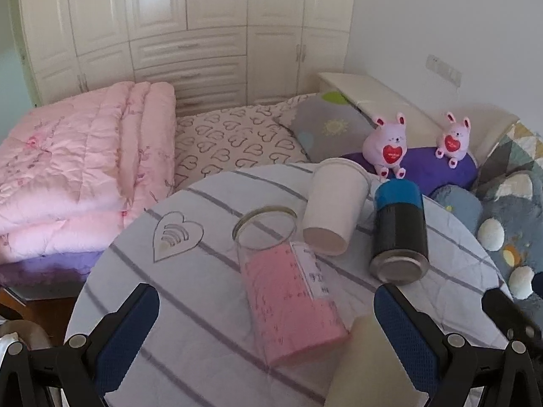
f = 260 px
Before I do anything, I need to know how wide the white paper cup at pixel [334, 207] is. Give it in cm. Approximately 5.7 cm.
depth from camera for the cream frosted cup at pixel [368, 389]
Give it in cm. I'd say 12.9 cm.
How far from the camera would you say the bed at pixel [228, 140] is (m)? It's 1.154 m away.
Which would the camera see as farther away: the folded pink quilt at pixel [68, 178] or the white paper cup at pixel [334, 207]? Probably the folded pink quilt.
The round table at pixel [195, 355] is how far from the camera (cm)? Roughly 19.1 cm.
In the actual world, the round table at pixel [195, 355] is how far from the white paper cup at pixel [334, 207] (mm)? Just about 188 mm.
